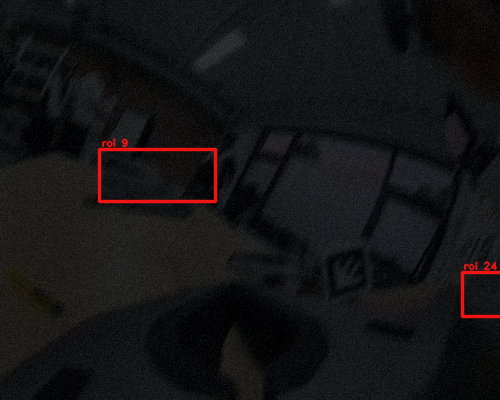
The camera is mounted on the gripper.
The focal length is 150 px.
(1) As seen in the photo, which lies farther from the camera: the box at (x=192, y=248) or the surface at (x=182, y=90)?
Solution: The surface at (x=182, y=90).
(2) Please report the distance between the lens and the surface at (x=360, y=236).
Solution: 1.75 m.
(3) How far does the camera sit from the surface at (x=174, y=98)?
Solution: 2.95 m.
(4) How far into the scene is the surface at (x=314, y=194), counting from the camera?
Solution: 2.45 m.
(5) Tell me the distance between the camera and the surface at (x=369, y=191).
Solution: 1.93 m.
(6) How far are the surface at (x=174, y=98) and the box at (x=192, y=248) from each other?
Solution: 4.05 m.
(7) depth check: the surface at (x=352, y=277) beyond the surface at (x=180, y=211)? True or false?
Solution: False.
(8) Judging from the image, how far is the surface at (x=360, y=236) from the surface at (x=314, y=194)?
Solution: 0.97 m.
